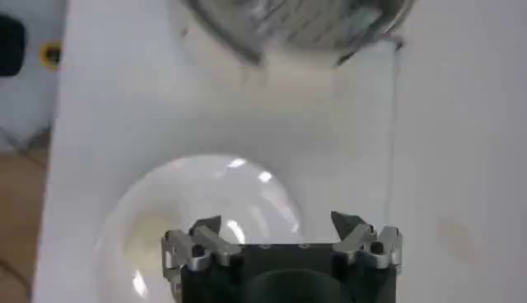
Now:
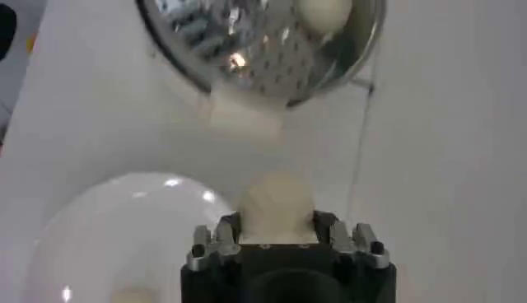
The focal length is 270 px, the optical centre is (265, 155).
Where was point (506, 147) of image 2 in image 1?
out of view
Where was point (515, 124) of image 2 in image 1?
out of view
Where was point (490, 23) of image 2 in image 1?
out of view
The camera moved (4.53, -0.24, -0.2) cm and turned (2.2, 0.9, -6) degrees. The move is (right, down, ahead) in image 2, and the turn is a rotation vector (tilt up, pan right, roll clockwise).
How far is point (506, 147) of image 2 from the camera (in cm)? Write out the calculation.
In image 1: out of view, so can't triangulate
Depth ~ 74.3 cm
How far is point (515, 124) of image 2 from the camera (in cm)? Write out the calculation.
In image 1: out of view, so can't triangulate
Depth ~ 75.6 cm
